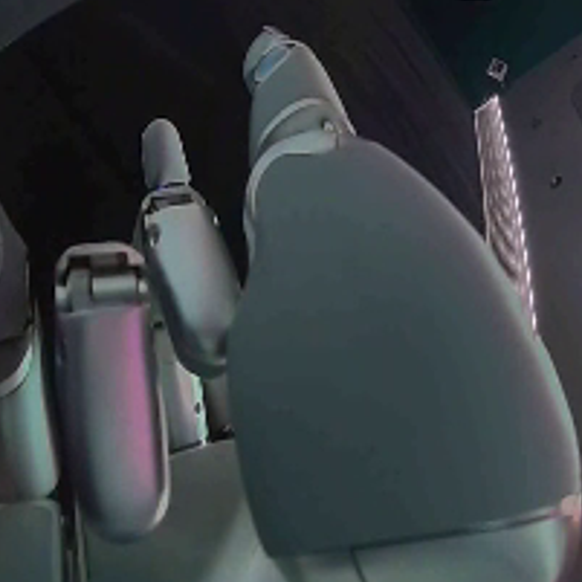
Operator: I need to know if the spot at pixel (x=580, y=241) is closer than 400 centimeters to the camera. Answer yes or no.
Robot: Yes.
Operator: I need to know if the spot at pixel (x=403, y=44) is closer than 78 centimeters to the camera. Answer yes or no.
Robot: No.
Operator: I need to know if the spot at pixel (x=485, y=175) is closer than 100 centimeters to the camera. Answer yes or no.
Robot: No.
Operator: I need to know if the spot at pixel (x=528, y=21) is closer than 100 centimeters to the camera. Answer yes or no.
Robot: No.
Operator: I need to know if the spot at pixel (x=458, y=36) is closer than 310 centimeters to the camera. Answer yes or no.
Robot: Yes.
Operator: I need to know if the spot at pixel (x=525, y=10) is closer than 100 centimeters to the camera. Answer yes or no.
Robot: No.
